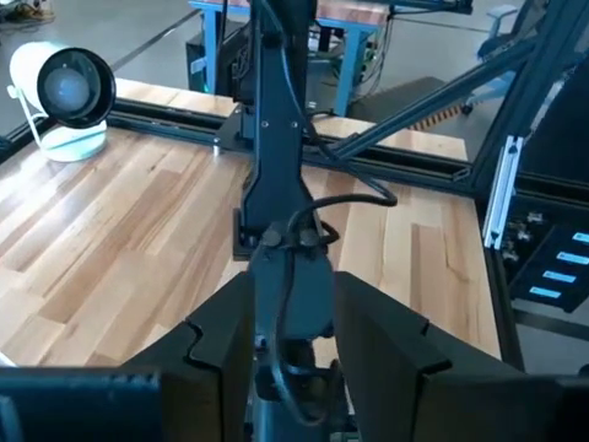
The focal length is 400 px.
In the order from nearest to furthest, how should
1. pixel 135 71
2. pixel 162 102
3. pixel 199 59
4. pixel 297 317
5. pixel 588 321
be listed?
1. pixel 297 317
2. pixel 162 102
3. pixel 588 321
4. pixel 199 59
5. pixel 135 71

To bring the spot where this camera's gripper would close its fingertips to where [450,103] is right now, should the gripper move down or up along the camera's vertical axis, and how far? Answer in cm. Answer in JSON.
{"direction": "up", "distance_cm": 18.1}

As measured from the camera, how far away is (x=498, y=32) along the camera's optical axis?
9.363 ft

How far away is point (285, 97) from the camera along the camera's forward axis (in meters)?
0.30

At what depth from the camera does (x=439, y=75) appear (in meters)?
2.63

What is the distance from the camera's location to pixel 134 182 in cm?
59.1

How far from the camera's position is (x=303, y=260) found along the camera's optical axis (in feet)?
0.90

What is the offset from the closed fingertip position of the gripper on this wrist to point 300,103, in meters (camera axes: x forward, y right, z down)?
(0.193, 0.002, -0.109)

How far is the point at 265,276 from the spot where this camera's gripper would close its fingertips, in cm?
16.2

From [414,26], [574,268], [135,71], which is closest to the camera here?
[574,268]

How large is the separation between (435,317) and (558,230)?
308 mm

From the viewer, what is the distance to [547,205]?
0.62 metres

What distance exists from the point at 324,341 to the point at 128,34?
3.62 metres

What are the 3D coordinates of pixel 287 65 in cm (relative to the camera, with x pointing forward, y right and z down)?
(29.0, -0.6, -11.3)

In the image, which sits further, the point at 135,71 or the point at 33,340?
the point at 135,71

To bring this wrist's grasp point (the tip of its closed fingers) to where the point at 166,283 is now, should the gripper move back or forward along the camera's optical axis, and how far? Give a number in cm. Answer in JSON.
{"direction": "forward", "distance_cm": 34.9}

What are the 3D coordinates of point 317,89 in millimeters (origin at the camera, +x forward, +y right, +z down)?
(2192, 118, -720)

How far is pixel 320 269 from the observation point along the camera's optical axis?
0.903 ft

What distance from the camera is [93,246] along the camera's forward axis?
489 mm

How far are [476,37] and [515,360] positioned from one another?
11.584 feet

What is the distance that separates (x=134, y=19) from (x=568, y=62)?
396.5 cm

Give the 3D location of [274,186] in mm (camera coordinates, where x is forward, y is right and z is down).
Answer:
(331, -18, -29)

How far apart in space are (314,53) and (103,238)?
210.4cm

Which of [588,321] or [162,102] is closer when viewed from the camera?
[162,102]

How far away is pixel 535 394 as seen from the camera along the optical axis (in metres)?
0.04

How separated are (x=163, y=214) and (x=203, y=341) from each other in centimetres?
51.1

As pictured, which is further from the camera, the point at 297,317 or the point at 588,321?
the point at 588,321
